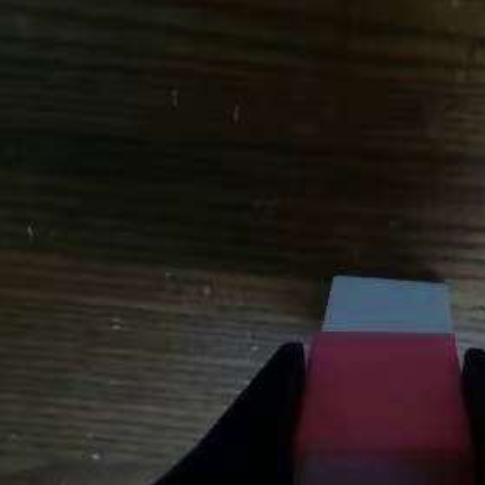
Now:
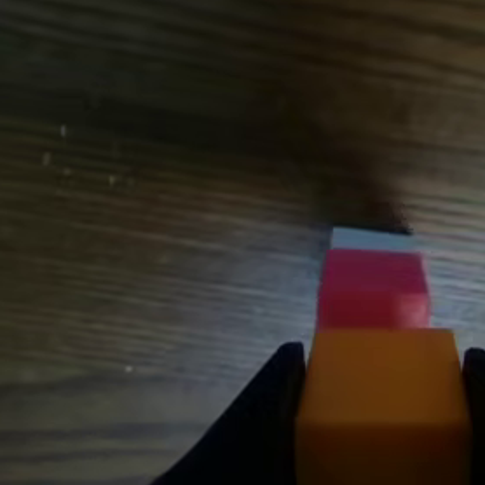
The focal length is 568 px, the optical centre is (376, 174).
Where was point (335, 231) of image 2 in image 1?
[336, 279]
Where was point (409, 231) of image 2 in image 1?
[437, 276]
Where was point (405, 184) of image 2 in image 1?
[431, 214]
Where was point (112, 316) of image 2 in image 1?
[64, 398]
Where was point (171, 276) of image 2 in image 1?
[129, 348]
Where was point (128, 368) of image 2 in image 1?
[95, 456]
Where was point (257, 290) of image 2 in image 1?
[241, 360]
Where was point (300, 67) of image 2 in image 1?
[262, 60]
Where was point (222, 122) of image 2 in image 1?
[163, 147]
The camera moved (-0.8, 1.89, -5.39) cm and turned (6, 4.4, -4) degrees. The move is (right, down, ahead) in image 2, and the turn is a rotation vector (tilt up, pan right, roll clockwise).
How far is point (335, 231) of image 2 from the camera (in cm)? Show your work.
In image 1: (336, 279)
Lens distortion: small
With the camera's turn undone = (336, 279) rotated by (-6, -4.4, 4) degrees = (281, 338)
Parallax in y = 338 − 231 = 107 px
Pixels from centre = 338 − 174 = 164 px
Depth = (focal length × move down − pixels from centre × move ahead) / parallax = (568 × 1.89 − 164 × (-5.39)) / 107 = (1073.52 − (-883.96)) / 107 = 1957.48 / 107 = 18.3 cm
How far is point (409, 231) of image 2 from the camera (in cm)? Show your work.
In image 1: (437, 276)
Lens distortion: small
With the camera's turn undone = (437, 276) rotated by (-6, -4.4, 4) degrees = (385, 341)
Parallax in y = 341 − 231 = 110 px
Pixels from centre = 341 − 174 = 167 px
Depth = (focal length × move down − pixels from centre × move ahead) / parallax = (568 × 1.89 − 167 × (-5.39)) / 110 = (1073.52 − (-900.13)) / 110 = 1973.65 / 110 = 17.9 cm
